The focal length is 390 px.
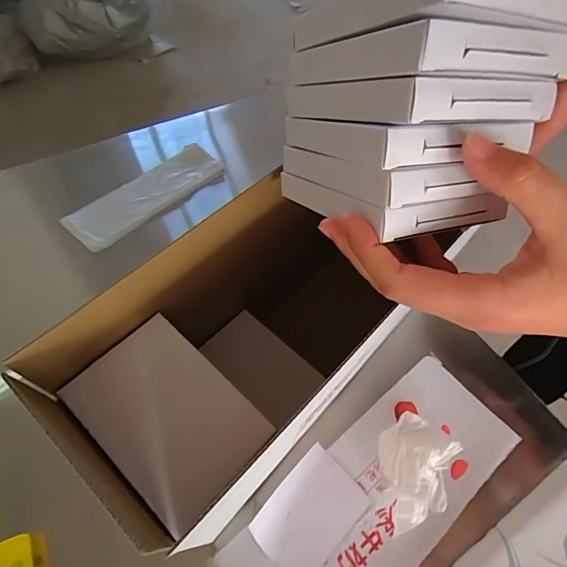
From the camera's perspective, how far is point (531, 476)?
1.463 ft

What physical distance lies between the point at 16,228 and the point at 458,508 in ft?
2.404

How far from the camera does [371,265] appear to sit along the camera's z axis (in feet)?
0.621

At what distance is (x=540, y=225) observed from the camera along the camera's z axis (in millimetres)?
164

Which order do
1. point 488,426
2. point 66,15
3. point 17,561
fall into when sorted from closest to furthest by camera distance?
point 17,561 < point 488,426 < point 66,15

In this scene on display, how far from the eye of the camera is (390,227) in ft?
0.629

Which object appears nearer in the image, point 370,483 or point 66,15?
point 370,483

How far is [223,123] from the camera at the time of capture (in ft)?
2.549

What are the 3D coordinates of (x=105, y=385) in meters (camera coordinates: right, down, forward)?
(-0.120, 0.069, 0.266)

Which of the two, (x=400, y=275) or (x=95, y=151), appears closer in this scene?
(x=400, y=275)

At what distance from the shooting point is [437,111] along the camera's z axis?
0.164 metres

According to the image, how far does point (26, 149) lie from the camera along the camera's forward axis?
5.514 feet

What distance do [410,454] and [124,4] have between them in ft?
7.072

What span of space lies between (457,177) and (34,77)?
210.6 centimetres

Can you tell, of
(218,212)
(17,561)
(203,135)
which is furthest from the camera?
(203,135)

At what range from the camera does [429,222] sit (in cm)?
19.9

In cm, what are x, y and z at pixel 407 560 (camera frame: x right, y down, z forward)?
(12.0, 26.7, 37.9)

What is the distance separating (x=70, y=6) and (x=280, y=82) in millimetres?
938

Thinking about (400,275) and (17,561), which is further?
(17,561)

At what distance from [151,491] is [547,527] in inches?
15.69

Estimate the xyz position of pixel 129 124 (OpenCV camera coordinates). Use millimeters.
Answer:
(-742, -769, 1899)

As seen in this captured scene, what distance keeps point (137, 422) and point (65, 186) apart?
22.05 inches

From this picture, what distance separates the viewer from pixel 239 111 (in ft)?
2.614
